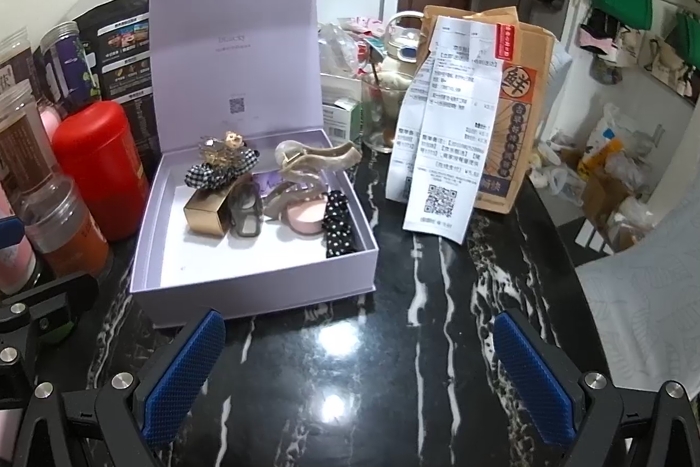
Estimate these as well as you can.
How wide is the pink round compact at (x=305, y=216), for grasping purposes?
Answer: The width of the pink round compact at (x=305, y=216) is 40 mm.
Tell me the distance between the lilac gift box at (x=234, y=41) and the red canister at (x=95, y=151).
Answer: The lilac gift box at (x=234, y=41) and the red canister at (x=95, y=151) sit about 212 mm from each other.
